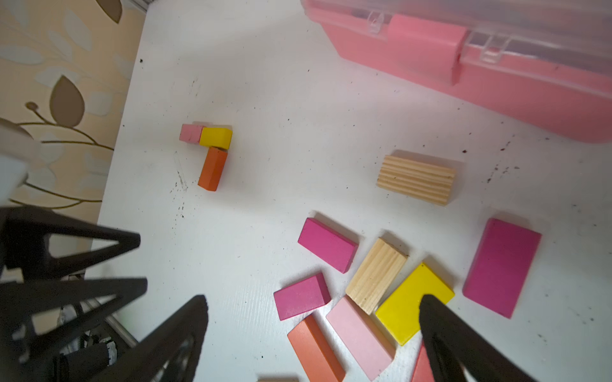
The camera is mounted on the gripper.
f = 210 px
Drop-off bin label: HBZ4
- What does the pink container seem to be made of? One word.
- Plastic
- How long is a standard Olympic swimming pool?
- A standard Olympic swimming pool is 50 metres long.
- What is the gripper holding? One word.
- Nothing
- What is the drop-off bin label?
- The drop-off bin label is HBZ4.
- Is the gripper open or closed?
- The gripper is open.
